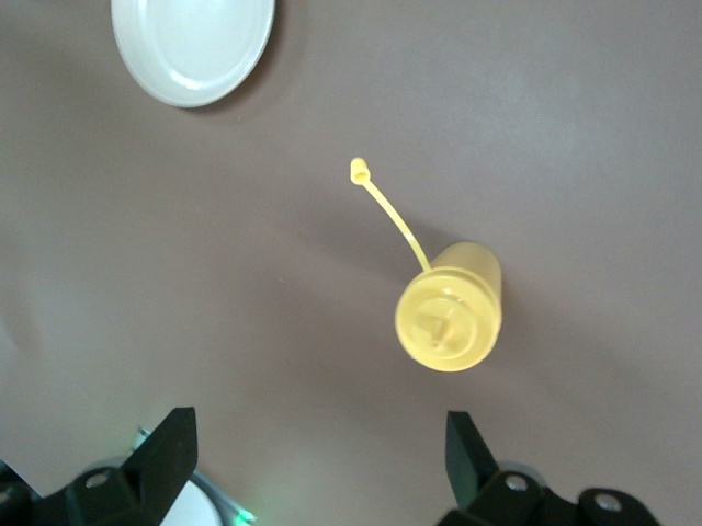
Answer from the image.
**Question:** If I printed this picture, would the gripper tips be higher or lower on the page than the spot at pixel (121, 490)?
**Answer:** The gripper tips are higher in the picture.

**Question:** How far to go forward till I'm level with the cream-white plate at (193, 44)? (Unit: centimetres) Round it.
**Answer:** Estimated 33cm.

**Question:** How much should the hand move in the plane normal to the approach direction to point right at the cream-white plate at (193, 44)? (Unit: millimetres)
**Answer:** It's 160mm left and 263mm up.

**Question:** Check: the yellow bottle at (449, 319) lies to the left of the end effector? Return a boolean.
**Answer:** false

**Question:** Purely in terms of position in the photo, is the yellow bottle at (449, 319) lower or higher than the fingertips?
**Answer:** The yellow bottle at (449, 319) is higher in the photo.

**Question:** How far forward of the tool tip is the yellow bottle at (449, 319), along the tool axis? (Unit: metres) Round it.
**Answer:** 0.09m ahead.

